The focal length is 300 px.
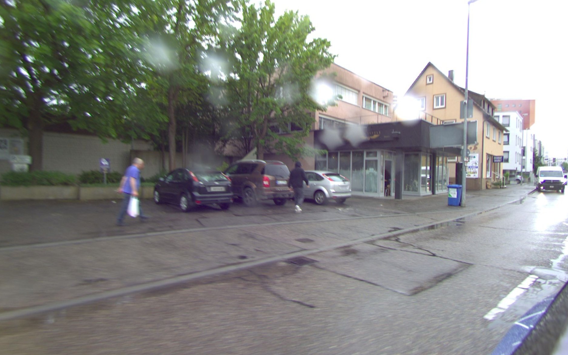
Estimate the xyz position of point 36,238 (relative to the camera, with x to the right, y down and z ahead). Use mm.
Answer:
(-5050, 1204, 6167)

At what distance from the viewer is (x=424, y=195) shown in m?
20.6

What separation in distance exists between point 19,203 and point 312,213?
1012 cm

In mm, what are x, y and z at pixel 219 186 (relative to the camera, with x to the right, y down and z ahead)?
(-2208, 287, 10256)

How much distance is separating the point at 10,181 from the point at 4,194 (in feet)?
1.57

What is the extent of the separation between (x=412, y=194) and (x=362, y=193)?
416 cm

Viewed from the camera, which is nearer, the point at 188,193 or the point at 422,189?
the point at 188,193

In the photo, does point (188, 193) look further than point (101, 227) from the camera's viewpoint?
Yes

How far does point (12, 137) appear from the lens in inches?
591

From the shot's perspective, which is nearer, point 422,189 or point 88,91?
point 88,91

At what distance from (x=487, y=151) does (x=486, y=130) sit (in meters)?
2.13

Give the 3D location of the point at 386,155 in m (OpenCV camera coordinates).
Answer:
(6.38, -1.32, 18.87)

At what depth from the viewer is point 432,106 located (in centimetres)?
3141

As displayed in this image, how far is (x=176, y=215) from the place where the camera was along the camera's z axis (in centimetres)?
927

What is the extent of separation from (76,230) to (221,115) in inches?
664

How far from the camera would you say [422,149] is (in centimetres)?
2030

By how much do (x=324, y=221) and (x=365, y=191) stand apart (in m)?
10.5

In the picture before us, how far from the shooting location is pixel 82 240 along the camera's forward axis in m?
17.2

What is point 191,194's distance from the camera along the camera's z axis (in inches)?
387

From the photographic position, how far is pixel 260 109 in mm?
16026

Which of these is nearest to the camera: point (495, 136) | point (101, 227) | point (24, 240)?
point (24, 240)

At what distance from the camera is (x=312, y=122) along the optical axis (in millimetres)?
21767

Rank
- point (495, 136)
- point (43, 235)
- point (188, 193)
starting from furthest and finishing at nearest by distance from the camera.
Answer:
point (495, 136) > point (188, 193) > point (43, 235)
